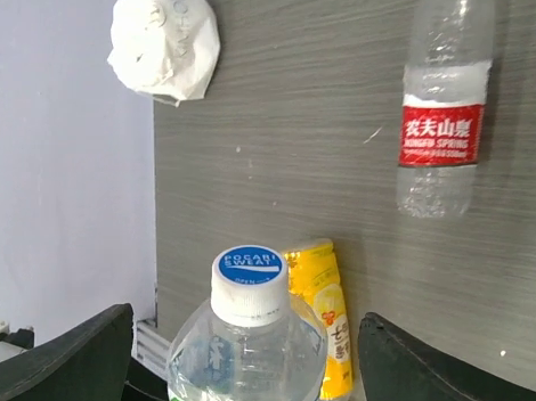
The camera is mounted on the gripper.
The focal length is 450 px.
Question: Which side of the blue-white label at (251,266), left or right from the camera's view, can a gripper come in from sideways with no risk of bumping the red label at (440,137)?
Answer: left

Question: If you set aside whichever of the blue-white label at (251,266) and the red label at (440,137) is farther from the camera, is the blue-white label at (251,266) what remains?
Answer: yes

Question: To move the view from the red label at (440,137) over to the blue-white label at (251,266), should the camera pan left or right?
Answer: left

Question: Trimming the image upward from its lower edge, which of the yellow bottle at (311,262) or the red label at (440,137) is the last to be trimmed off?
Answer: the red label

